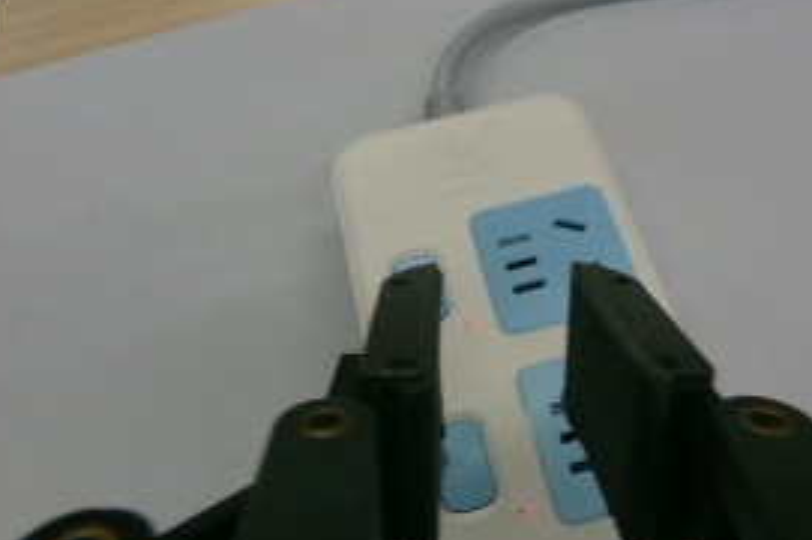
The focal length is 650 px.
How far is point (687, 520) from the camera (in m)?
0.076
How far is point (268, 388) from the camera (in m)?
0.177
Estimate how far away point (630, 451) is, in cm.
7.7
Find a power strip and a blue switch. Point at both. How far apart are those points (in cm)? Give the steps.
Power strip: at (477, 190), depth ≈ 16.5 cm
Blue switch: at (468, 493), depth ≈ 13.2 cm
Gap in the image plane ≈ 6.6 cm
Depth gap = 16.5 - 13.2 = 3.3 cm
Distance = sqrt(gap in the image plane^2 + depth gap^2) = sqrt(6.6^2 + 3.3^2) = 7.4 cm
